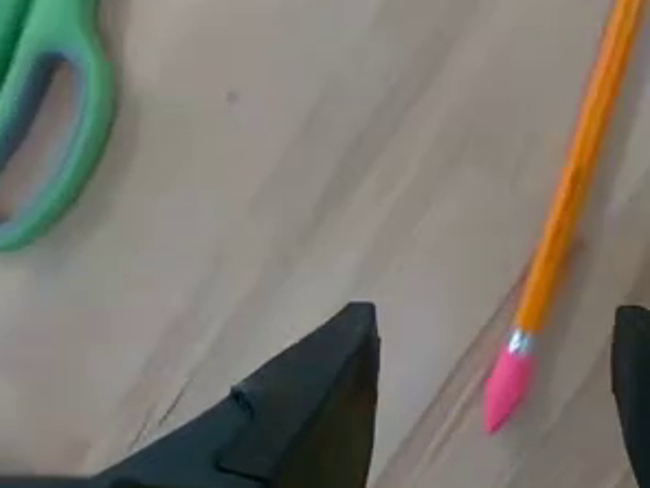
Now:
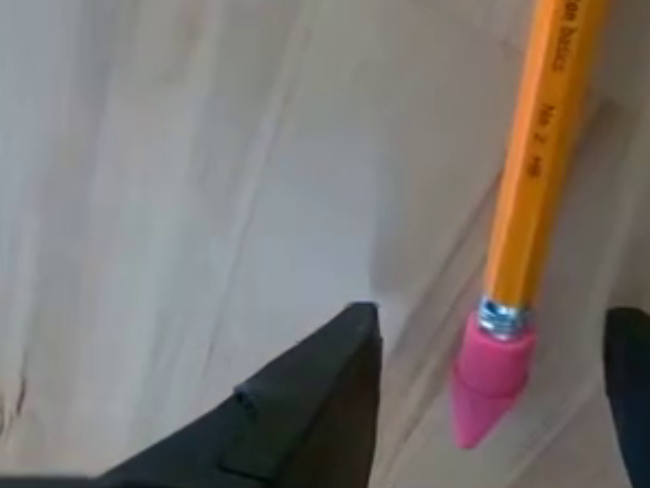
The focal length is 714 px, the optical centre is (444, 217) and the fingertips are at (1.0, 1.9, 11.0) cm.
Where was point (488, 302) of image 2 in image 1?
[517, 330]
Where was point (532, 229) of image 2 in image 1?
[546, 288]
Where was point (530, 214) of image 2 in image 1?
[546, 280]
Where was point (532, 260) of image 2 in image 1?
[543, 306]
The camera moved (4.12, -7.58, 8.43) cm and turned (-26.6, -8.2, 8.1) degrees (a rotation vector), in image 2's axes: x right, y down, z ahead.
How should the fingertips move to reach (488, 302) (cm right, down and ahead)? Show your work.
Match in image 1: (517, 330)
Lens distortion: small
With the camera's turn undone = (517, 330) rotated by (26.6, 8.2, -8.1) degrees = (621, -31)
Parallax in y = -31 - 302 = -333 px
Pixels from centre = -31 - 217 = -248 px
Depth = (focal length × move down - pixels from centre × move ahead) / parallax = (714 × (-7.58) - (-248) × 8.43) / (-333) = (-5412.12 - (-2090.64)) / (-333) = -3321.48 / (-333) = 10.0 cm
Right of the camera = (x - centre x) × depth / focal length = (488 - 444) × 10.0 / 714 = 0.6 cm
Down from the camera = (y - centre y) × depth / focal length = (302 - 217) × 10.0 / 714 = 1.2 cm
Offset = (right, down, depth) - fingertips = (0.6, 1.2, 10.0) - (1.0, 1.9, 11.0) = (-0.4, -0.7, -1.0) cm
If I closed now, would that point be between the fingertips? maybe
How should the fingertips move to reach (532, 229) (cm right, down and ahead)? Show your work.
Match in image 1: (546, 288)
Lens distortion: small
With the camera's turn undone = (546, 288) rotated by (26.6, 8.2, -8.1) degrees = (651, -84)
Parallax in y = -84 - 229 = -313 px
Pixels from centre = -84 - 217 = -301 px
Depth = (focal length × move down - pixels from centre × move ahead) / parallax = (714 × (-7.58) - (-301) × 8.43) / (-313) = (-5412.12 - (-2537.43)) / (-313) = -2874.69 / (-313) = 9.2 cm
Right of the camera = (x - centre x) × depth / focal length = (532 - 444) × 9.2 / 714 = 1.1 cm
Down from the camera = (y - centre y) × depth / focal length = (229 - 217) × 9.2 / 714 = 0.2 cm
Offset = (right, down, depth) - fingertips = (1.1, 0.2, 9.2) - (1.0, 1.9, 11.0) = (0.1, -1.7, -1.8) cm
If I closed now, would that point be between the fingertips? no
